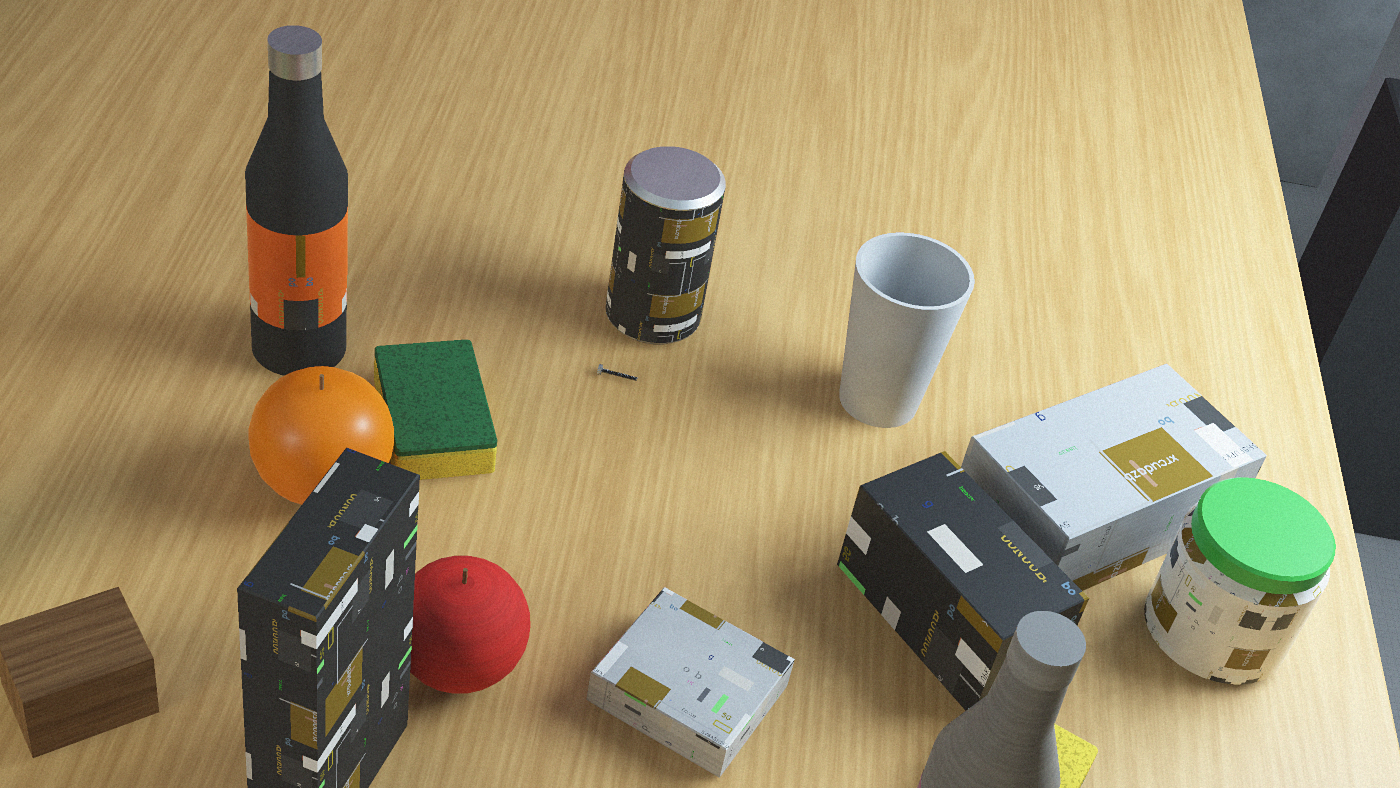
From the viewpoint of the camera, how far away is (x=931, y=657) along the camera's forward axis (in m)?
1.034

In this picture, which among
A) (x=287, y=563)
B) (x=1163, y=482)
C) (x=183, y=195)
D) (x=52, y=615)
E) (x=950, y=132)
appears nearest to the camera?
(x=287, y=563)

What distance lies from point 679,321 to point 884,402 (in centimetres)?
14.8

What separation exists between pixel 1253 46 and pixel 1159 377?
1834 millimetres

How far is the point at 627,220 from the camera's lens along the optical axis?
45.52 inches

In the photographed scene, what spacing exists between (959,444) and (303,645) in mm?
538

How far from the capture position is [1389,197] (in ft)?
6.797

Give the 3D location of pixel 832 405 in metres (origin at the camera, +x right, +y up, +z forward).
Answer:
(0.088, -0.008, 1.195)

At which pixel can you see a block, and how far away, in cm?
(77,671), 90.1 cm

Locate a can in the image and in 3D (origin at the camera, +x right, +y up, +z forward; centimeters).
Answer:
[664,244], at (-2.3, 9.6, 115.1)

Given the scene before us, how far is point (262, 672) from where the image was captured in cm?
80.0

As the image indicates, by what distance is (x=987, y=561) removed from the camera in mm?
1012

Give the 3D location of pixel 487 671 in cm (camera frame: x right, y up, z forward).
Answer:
(-11.2, -14.6, 94.8)

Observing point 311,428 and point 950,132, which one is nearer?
point 311,428

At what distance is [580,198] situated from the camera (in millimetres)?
1321

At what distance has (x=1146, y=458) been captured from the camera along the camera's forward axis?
3.618 feet

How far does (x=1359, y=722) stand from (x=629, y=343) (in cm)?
51.5

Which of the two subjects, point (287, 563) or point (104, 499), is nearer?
point (287, 563)

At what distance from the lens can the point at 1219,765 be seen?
3.344 feet
